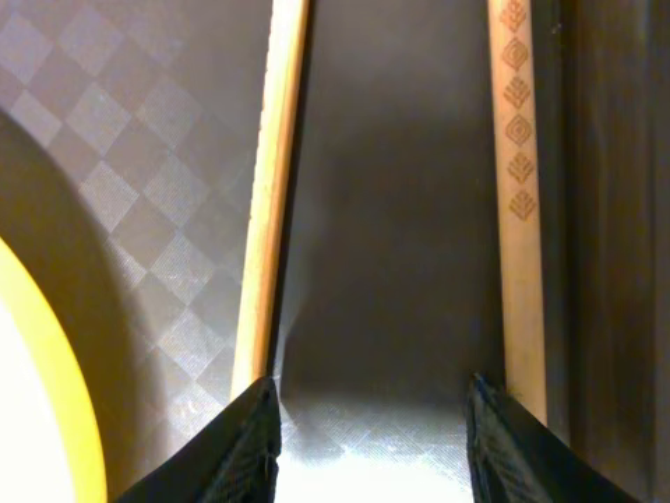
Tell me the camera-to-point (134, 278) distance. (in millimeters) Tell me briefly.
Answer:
Close to 110 millimetres.
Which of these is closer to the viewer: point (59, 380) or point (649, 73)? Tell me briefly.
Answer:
The closer one is point (649, 73).
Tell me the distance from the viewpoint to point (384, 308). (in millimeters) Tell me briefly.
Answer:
Around 98 millimetres.
